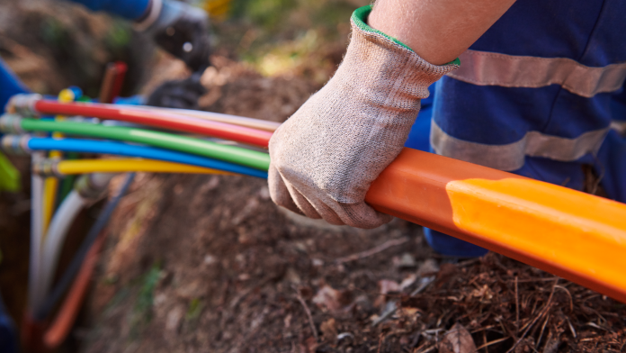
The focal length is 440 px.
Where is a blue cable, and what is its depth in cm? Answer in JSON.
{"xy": [138, 153], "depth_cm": 48.7}
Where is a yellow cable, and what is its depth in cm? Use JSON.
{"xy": [130, 166], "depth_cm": 52.3}
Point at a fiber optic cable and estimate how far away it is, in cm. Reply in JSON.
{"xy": [157, 120], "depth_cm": 46.8}
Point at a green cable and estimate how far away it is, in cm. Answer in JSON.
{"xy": [155, 140], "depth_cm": 46.4}
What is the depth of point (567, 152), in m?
0.402
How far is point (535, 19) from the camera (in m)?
0.343
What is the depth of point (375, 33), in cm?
28.9
